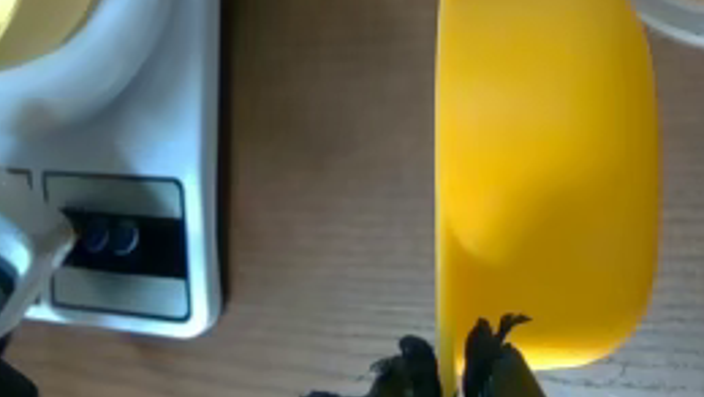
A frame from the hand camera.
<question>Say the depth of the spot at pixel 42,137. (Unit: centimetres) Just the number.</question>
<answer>35.9</answer>
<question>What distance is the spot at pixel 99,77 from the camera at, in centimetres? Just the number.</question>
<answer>33.0</answer>
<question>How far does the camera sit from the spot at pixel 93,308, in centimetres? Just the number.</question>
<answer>36.3</answer>
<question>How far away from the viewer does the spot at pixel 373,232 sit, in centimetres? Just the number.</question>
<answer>32.6</answer>
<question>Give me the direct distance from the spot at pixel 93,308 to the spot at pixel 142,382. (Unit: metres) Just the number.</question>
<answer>0.037</answer>
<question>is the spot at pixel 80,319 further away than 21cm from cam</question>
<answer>Yes.</answer>
